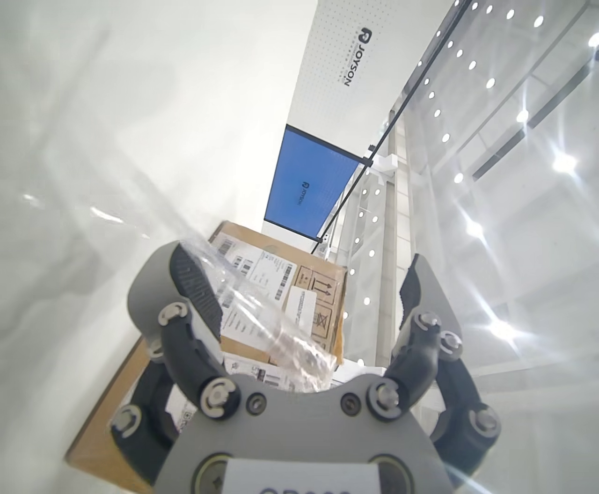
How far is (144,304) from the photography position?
79mm

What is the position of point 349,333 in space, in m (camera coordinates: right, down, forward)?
(1.256, 2.521, 6.482)

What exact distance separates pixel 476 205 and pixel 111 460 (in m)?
6.087

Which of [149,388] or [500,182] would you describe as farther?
[500,182]

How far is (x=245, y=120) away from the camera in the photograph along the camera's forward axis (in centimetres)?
20.6

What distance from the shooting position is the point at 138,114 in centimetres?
9.4

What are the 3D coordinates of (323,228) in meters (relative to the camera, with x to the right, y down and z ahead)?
(0.255, -0.266, 3.255)

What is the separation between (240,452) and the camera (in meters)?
0.049

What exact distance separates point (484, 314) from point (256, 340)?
540.1 cm

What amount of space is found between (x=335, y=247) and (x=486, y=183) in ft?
14.053

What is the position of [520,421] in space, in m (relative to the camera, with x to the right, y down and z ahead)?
(3.384, 2.783, 3.139)

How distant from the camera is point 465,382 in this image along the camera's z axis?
7.0 centimetres

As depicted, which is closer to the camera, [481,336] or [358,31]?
[358,31]

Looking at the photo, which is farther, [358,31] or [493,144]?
[493,144]

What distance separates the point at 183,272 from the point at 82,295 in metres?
0.059

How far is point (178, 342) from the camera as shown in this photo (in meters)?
0.071

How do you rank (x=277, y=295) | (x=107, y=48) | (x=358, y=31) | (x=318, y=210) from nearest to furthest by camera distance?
(x=107, y=48)
(x=277, y=295)
(x=358, y=31)
(x=318, y=210)

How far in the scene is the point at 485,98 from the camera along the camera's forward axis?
4.780 metres

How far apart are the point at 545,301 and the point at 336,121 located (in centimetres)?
423.0

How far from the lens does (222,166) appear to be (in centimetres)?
20.1

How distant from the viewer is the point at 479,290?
4.322 m

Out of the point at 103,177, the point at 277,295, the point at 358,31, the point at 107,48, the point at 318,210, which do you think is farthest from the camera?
the point at 318,210

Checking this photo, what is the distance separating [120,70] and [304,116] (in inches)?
94.23
